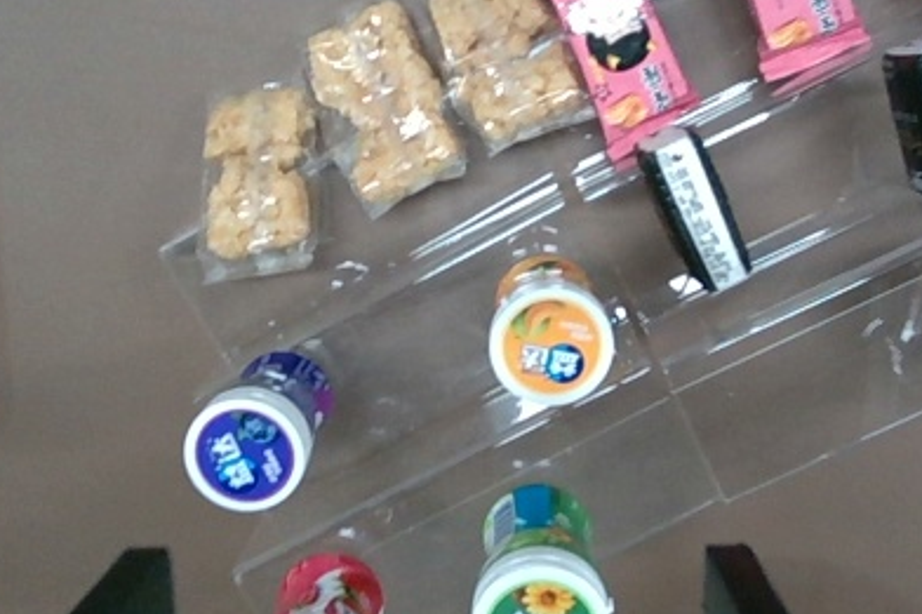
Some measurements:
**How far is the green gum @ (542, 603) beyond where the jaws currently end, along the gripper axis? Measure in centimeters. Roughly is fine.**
19 cm or so.

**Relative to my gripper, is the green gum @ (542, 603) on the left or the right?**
From what I can see, right.

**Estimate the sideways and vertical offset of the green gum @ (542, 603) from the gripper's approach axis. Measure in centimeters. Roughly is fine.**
Move the gripper 2 cm right and 11 cm down.

